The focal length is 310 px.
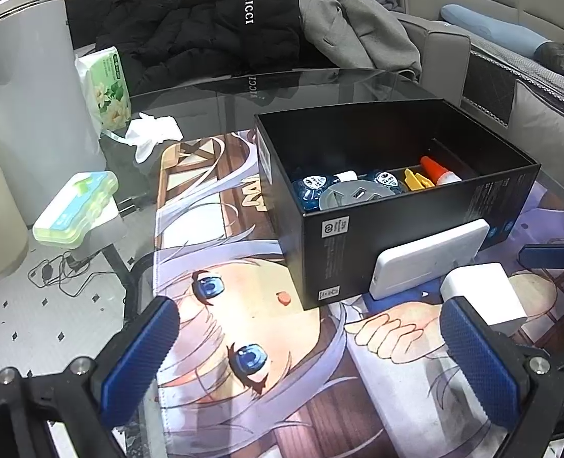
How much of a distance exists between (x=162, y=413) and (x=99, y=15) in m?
1.112

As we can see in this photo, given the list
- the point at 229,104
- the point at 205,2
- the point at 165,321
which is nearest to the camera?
the point at 165,321

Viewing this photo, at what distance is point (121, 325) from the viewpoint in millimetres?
175

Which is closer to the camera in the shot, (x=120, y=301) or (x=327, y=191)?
(x=120, y=301)

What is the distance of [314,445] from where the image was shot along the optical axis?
0.401ft

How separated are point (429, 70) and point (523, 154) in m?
0.806

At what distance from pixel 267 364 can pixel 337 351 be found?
3.9cm

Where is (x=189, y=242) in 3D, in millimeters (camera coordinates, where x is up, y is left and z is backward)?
(-11, 69, -226)

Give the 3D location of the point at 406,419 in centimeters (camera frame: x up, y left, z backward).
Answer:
(-9.7, -5.9, -12.6)

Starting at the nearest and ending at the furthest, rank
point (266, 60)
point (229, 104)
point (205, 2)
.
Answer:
1. point (229, 104)
2. point (266, 60)
3. point (205, 2)

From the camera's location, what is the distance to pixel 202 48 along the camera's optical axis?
732 millimetres

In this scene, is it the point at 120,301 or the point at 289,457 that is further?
the point at 120,301

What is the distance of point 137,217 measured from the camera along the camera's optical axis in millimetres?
251

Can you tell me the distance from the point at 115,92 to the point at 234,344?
1.241ft

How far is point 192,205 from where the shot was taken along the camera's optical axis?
258mm

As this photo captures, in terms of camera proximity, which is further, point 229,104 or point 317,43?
point 317,43

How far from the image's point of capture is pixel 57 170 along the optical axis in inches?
9.87

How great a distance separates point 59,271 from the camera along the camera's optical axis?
0.209 metres

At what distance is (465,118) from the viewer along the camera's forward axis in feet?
0.709

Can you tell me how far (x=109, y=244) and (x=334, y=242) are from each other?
0.186 metres

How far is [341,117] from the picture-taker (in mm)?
228

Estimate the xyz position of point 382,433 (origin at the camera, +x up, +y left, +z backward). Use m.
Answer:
(-0.101, -0.046, -0.123)

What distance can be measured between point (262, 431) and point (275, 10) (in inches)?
34.59
